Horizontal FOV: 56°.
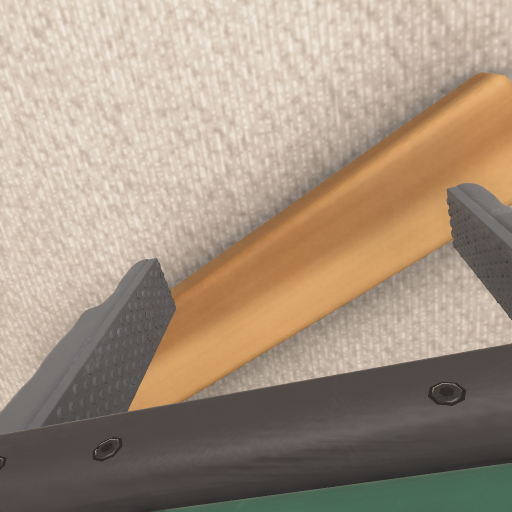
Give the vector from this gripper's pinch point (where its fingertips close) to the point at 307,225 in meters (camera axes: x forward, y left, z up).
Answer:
(0.023, -0.005, 0.012)

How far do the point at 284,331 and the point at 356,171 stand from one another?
0.08 m

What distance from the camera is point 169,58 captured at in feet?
0.69

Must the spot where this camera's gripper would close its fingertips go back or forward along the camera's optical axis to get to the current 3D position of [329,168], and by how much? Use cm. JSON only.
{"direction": "forward", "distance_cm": 4.0}

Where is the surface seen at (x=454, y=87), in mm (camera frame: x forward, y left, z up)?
(207, -85, 73)

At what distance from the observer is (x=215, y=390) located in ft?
0.93

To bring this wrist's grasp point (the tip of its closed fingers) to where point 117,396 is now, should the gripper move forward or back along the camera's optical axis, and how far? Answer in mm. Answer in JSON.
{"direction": "back", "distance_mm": 47}

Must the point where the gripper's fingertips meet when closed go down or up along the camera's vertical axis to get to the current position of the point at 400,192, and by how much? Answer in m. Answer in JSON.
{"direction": "up", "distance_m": 0.025}

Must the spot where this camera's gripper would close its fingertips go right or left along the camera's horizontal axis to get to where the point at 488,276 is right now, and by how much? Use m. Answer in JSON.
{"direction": "right", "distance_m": 0.052}

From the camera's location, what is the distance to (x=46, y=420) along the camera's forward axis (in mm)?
107

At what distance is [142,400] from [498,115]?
213 mm

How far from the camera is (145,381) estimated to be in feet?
0.82

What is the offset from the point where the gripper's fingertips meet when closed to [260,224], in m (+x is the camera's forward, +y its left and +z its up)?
(0.054, 0.015, 0.014)

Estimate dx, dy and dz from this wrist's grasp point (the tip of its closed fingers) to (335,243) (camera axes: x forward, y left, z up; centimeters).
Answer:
(2.5, -1.7, 0.4)

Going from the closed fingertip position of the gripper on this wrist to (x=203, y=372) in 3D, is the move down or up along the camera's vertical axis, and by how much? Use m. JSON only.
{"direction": "down", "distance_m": 0.061}

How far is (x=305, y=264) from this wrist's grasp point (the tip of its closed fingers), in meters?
0.03

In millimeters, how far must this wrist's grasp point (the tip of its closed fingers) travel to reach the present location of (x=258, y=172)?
61

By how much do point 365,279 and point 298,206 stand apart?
45mm

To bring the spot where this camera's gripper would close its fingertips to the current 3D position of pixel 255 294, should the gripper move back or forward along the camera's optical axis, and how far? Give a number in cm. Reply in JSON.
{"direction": "forward", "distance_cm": 3.9}

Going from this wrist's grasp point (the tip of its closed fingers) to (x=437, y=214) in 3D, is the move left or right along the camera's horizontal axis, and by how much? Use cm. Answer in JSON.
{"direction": "right", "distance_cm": 5.9}
